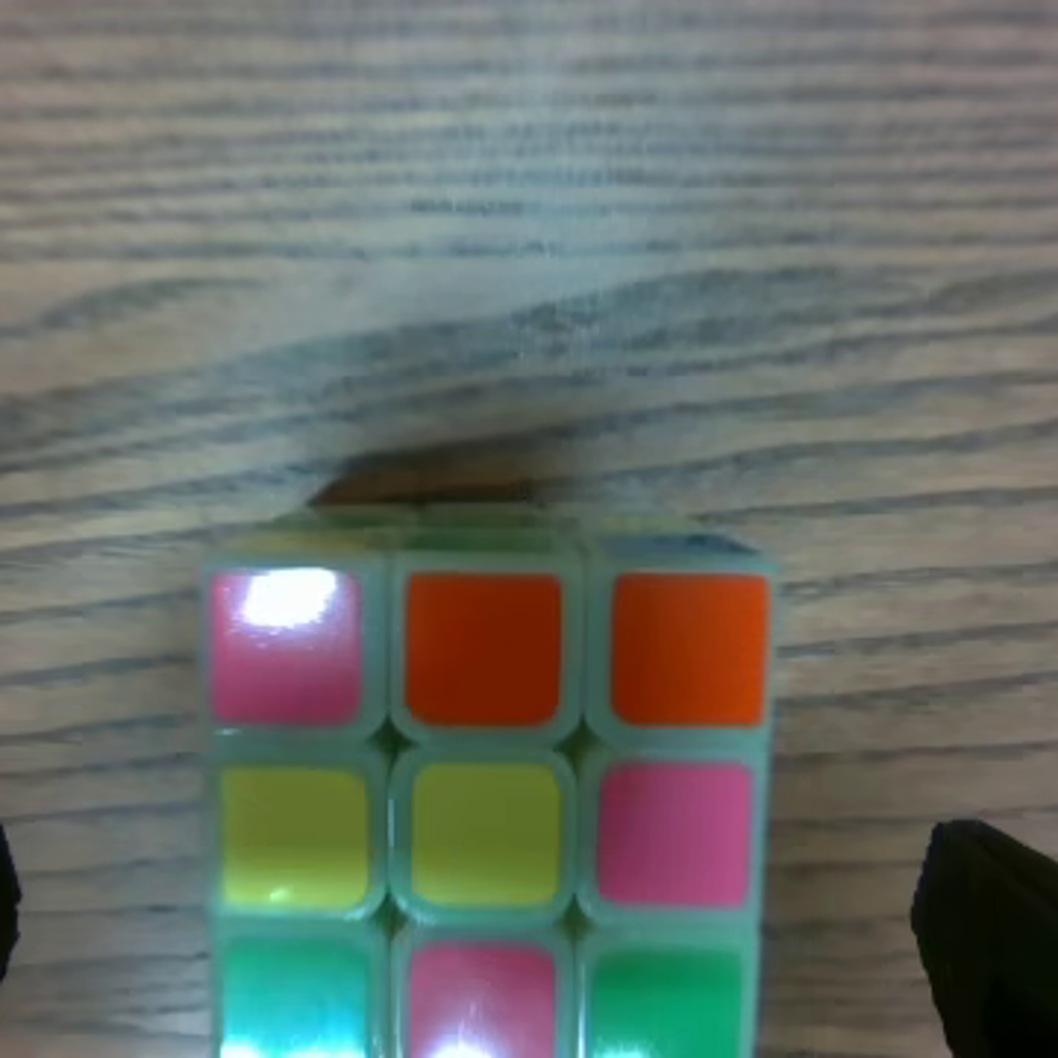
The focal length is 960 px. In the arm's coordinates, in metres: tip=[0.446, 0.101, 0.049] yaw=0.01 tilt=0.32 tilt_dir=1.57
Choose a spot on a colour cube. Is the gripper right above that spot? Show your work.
Colour cube: pixel (489, 662)
Going straight down, the gripper lands at: (447, 875)
Error right in the picture ≈ 0.004 m
Error up in the picture ≈ 0.023 m
Picture right, in the arm's axes = (cos(yaw), sin(yaw)) = (cos(0.01), sin(0.01)) = (1.000, 0.010)
Picture up, in the arm's axes = (-sin(yaw), cos(yaw)) = (-0.010, 1.000)
Move = error right · picture right + error up · picture up = 0.004 · (1.000, 0.010) + 0.023 · (-0.010, 1.000) = (0.004, 0.023) m
Goal = tip + move = (0.446, 0.101) + (0.004, 0.023) = (0.450, 0.124) m
Distance to move = √(0.004² + 0.023²) = 0.023 m
Lined up (within 0.02 m)? 0.023 ≥ 0.02, so no
